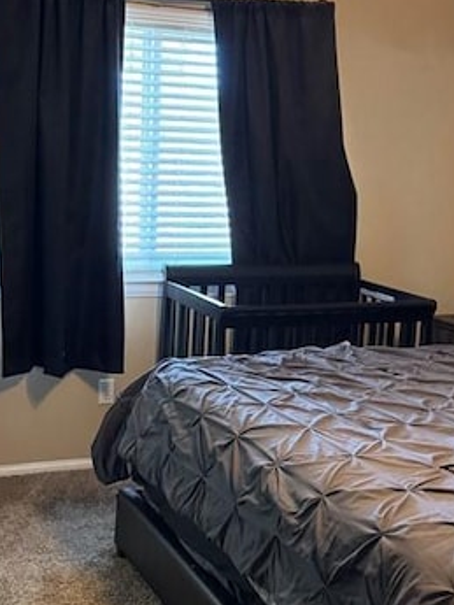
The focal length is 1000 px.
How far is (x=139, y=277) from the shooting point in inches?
182

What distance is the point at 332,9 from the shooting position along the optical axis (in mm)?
4724

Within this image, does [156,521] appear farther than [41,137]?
No

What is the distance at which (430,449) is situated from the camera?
8.79ft

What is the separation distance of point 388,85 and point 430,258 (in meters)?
0.91

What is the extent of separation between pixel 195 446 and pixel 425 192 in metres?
2.64

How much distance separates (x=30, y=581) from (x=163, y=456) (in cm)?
74

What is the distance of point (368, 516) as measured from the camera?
2.21 meters

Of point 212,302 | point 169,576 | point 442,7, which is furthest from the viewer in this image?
point 442,7

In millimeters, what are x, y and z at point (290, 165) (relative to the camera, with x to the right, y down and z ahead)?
(297, -637, 4721)

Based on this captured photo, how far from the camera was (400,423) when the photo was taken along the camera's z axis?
9.55ft

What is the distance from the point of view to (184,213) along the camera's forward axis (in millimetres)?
4721

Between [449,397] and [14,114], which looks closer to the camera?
[449,397]

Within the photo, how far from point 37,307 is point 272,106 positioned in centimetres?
142

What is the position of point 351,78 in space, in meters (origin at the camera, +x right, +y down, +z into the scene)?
(0.60, -1.08, 4.87)

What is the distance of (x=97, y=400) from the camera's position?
15.1 feet

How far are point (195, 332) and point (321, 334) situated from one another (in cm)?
55

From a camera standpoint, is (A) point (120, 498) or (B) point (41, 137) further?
(B) point (41, 137)

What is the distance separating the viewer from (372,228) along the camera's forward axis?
504 centimetres

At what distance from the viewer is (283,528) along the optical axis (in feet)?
7.88

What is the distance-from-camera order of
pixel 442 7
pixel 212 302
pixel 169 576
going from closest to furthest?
pixel 169 576, pixel 212 302, pixel 442 7

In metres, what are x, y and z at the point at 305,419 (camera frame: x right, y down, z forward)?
(0.23, 0.34, 2.87)

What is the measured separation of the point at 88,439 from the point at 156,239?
3.21 ft
